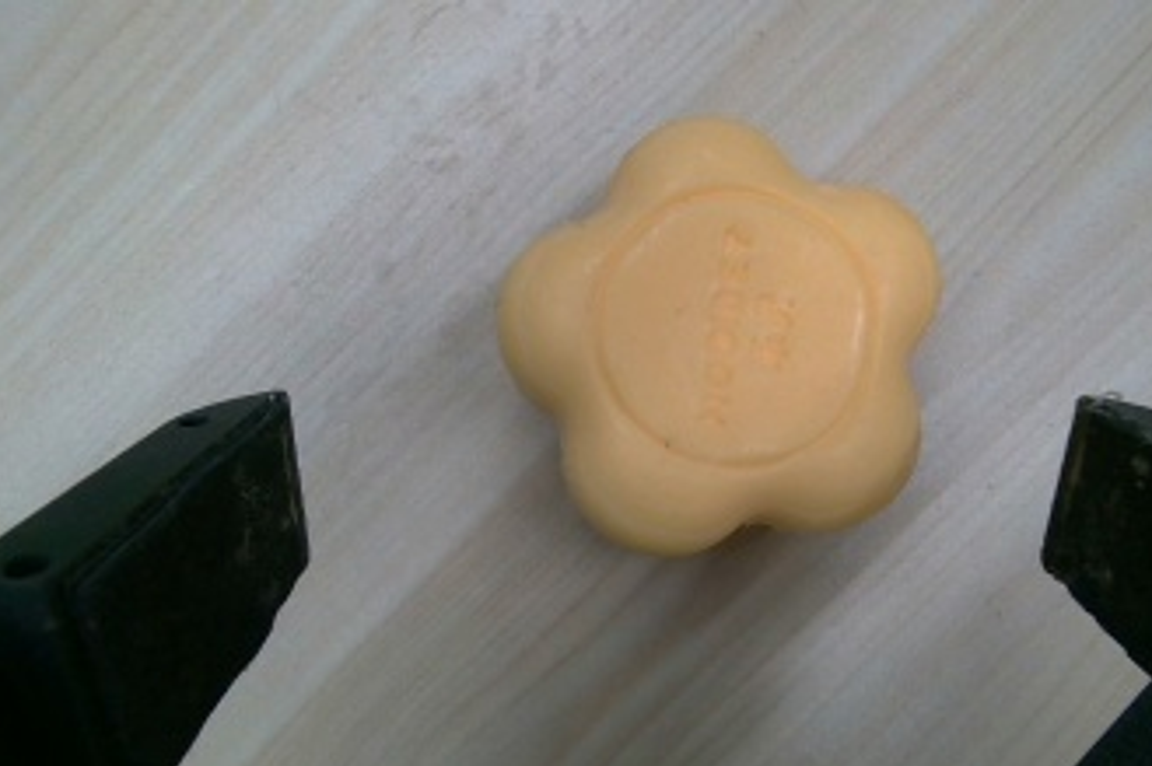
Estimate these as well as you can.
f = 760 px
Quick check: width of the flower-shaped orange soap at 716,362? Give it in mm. I'd say 61 millimetres.
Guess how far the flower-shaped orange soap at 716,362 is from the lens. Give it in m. 0.102 metres or so.
